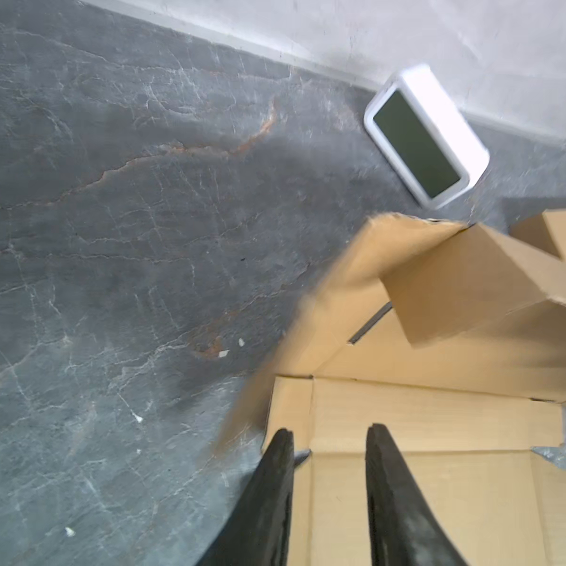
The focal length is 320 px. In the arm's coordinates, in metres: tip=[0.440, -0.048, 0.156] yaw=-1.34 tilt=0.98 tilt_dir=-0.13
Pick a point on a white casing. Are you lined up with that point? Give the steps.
White casing: at (437, 111)
Where the gripper would land if lowered straight down: (328, 450)
Error right in the picture ~ 0.155 m
Error up in the picture ~ 0.271 m
Picture right, in the arm's axes = (cos(yaw), sin(yaw)) = (cos(-1.34), sin(-1.34)) = (0.229, -0.973)
Picture up, in the arm's axes = (-sin(yaw), cos(yaw)) = (0.973, 0.229)
Move = error right * picture right + error up * picture up = 0.155 * (0.229, -0.973) + 0.271 * (0.973, 0.229) = (0.299, -0.089) m
Goal = tip + move = (0.440, -0.048) + (0.299, -0.089) = (0.739, -0.137) m
Distance to move = sqrt(0.299**2 + (-0.089)**2) = 0.312 m
Lined up (within 0.02 m)? 0.312 >= 0.02, so no
